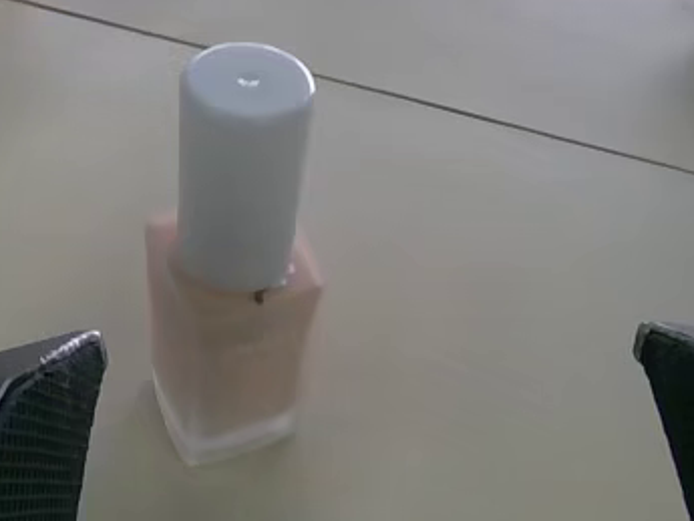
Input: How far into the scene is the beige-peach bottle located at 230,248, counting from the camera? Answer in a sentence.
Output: The distance between the lens and the beige-peach bottle located at 230,248 is 15.9 cm.
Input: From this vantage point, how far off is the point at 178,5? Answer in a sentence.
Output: The depth of the point at 178,5 is 35.4 cm.
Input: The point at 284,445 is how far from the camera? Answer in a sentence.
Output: In camera coordinates, the point at 284,445 has a depth of 22.2 cm.
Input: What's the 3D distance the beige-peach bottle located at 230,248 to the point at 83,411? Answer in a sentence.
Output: The beige-peach bottle located at 230,248 and the point at 83,411 sit about 7.0 cm from each other.
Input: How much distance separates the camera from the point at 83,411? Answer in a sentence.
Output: The range from the camera to the point at 83,411 is 9.2 cm.
